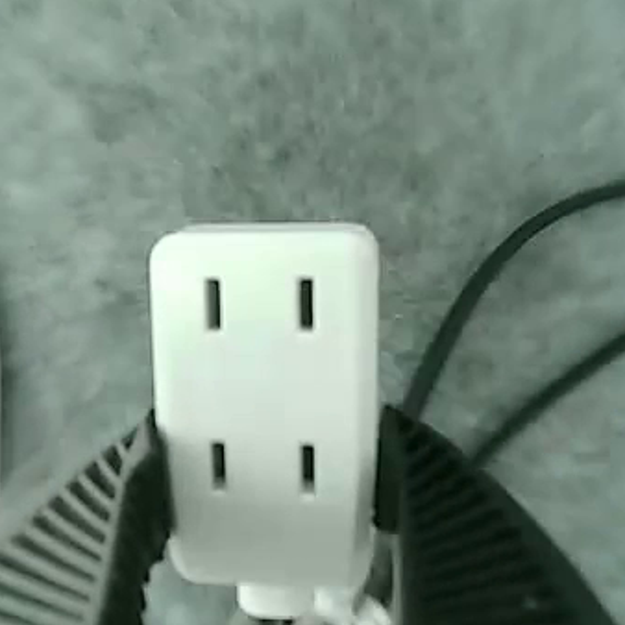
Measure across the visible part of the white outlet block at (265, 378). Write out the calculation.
Physical size: about 5.2 cm
Endpoints: (263, 224), (268, 587)
Size in the image = sqrt((268 - 263)^2 + (587 - 224)^2) = 363 px
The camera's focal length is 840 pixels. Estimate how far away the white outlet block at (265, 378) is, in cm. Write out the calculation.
Distance from the camera = focal length * physical size / size in the image = 840 * 5.2 / 363 = 12.0 cm
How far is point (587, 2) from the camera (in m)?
0.170
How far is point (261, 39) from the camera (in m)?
0.173
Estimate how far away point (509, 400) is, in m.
0.176
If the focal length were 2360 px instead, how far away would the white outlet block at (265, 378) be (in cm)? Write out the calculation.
Distance from the camera = focal length * physical size / size in the image = 2360 * 5.2 / 363 = 33.8 cm
